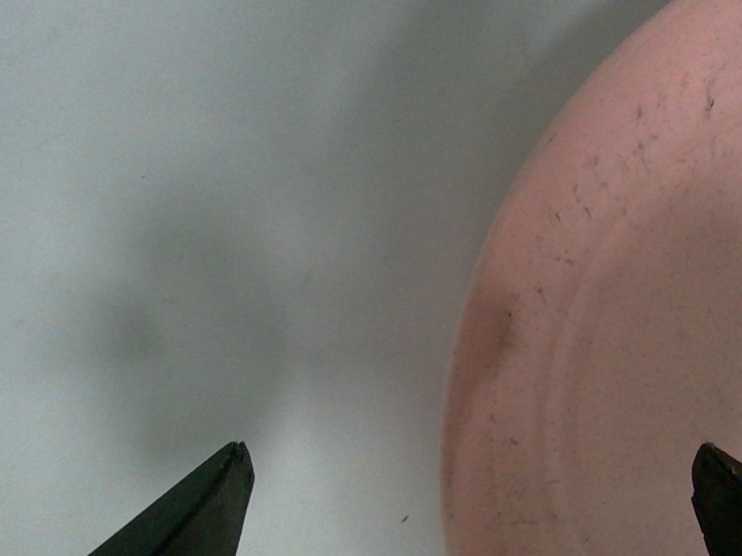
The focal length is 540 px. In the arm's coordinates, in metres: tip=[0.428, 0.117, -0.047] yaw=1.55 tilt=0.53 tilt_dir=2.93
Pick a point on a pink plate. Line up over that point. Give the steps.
Pink plate: at (657, 341)
Going straight down, the gripper lands at: (433, 420)
Offset right in the picture ≈ 0.056 m
Offset up in the picture ≈ 0.020 m
Picture right, in the arm's axes = (cos(yaw), sin(yaw)) = (cos(1.55), sin(1.55)) = (0.021, 1.000)
Picture up, in the arm's axes = (-sin(yaw), cos(yaw)) = (-1.000, 0.021)
Move = offset right · picture right + offset up · picture up = 0.056 · (0.021, 1.000) + 0.020 · (-1.000, 0.021) = (-0.019, 0.056) m
Goal = tip + move = (0.428, 0.117) + (-0.019, 0.056) = (0.409, 0.173) m
Distance to move = √((-0.019)² + 0.056²) = 0.059 m
Lined up before the move (within 0.02 m)? 0.059 ≥ 0.02, so no
